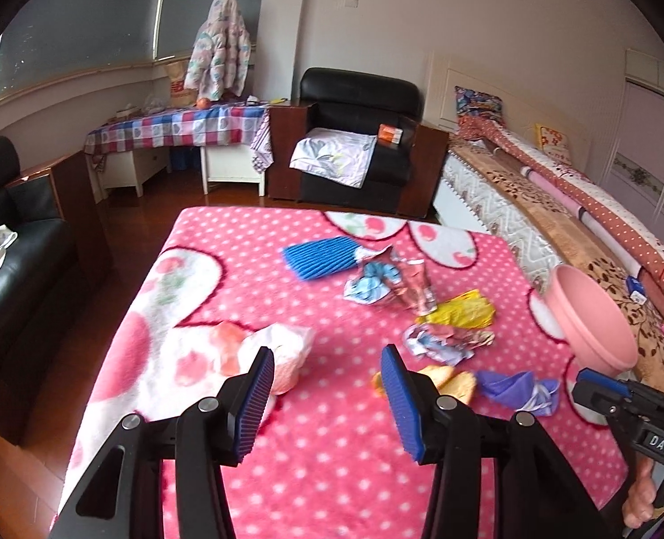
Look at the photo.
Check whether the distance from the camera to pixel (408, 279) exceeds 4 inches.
yes
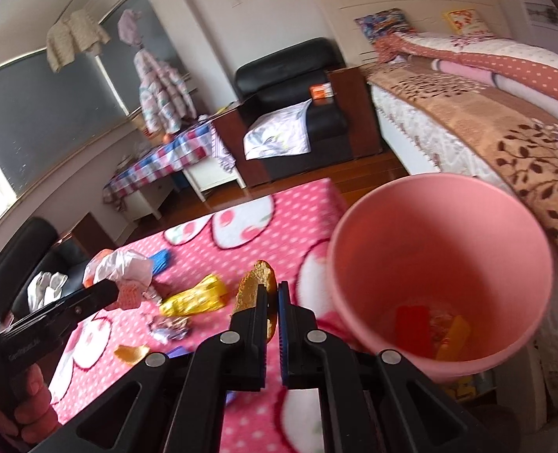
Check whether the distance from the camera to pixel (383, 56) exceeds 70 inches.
no
